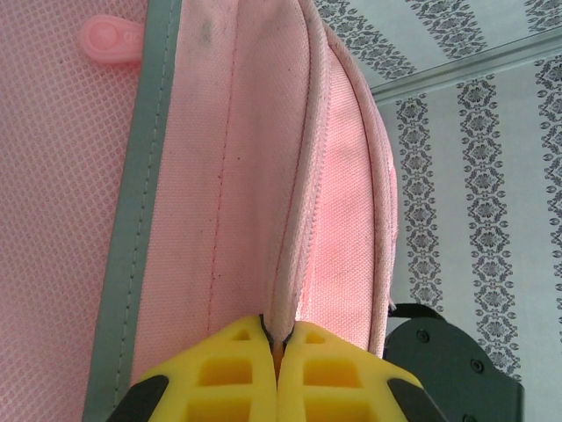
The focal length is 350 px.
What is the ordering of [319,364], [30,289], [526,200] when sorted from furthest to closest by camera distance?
[526,200]
[30,289]
[319,364]

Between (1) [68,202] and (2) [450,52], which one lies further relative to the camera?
(2) [450,52]

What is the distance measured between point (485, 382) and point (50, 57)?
0.22 meters

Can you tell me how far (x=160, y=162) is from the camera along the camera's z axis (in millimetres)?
113

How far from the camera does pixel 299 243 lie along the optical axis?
0.289 feet

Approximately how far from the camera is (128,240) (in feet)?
0.35

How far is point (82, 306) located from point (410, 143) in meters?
0.80

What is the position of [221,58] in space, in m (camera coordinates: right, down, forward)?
(-0.018, -0.053, 0.118)

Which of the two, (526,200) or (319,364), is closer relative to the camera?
(319,364)

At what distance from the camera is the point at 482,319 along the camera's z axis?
2.282 ft

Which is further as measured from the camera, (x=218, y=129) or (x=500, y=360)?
(x=500, y=360)

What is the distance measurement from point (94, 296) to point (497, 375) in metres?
0.18

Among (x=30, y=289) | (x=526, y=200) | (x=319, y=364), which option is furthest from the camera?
(x=526, y=200)

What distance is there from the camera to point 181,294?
0.11m

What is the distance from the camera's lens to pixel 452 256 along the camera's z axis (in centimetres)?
73.4

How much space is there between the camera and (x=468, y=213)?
0.71m

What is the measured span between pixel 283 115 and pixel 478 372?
150 millimetres

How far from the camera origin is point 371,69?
2.389 ft

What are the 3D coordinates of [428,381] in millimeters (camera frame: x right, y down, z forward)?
(69, 75, 153)

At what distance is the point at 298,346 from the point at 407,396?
2.6 centimetres

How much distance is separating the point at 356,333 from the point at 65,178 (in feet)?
0.36

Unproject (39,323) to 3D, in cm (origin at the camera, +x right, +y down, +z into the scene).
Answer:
(-7.4, 3.4, 10.7)

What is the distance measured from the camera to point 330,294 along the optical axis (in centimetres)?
11.5
